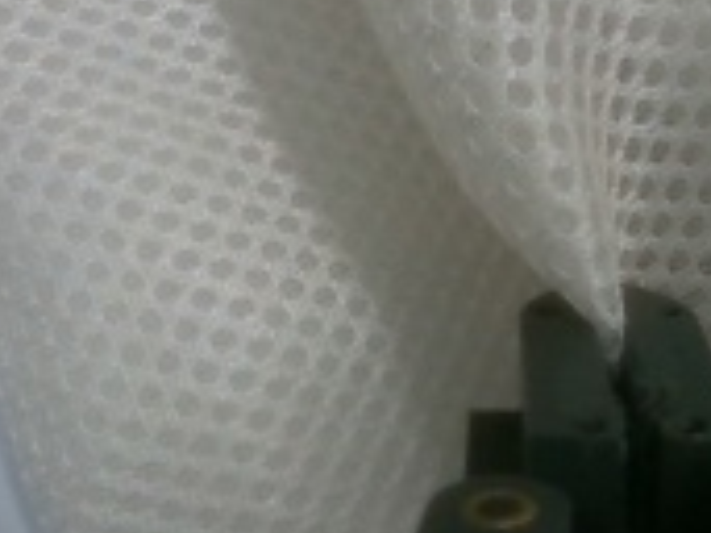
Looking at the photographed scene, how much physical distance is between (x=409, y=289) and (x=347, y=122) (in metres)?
0.02

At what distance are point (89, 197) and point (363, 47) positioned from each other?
0.04 metres

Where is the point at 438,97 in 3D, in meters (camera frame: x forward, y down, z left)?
(0.094, -0.017, -0.009)

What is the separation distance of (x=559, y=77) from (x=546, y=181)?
1.1cm

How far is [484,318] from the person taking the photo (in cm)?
10.9

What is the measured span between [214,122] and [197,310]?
0.86 inches

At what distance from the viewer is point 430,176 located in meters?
0.11

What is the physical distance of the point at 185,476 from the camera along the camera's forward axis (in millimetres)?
102

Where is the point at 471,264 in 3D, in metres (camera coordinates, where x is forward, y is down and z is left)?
(0.109, 0.000, -0.014)

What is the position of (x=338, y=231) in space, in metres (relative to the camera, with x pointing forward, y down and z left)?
(0.109, -0.004, 0.002)

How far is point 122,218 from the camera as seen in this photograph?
0.337 ft

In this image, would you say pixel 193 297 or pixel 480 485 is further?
pixel 193 297

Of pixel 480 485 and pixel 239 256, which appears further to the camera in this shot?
pixel 239 256

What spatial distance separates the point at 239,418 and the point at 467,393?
0.088ft

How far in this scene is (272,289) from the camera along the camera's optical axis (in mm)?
106

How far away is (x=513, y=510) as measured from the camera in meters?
0.07

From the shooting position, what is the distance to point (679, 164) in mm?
99

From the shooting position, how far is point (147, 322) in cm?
10.2

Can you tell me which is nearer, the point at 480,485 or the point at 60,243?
the point at 480,485

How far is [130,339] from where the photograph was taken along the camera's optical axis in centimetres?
10.2

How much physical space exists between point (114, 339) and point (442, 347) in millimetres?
37
